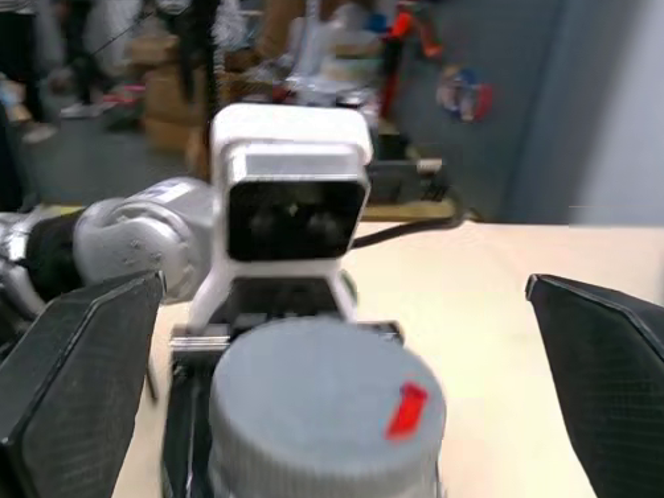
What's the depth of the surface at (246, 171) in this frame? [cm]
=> about 15.1 centimetres
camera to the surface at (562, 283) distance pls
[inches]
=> about 3.7 inches
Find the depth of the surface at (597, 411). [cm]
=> about 7.9 centimetres
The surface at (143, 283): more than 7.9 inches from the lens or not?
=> no
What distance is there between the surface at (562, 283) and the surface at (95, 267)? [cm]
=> about 24.9 centimetres
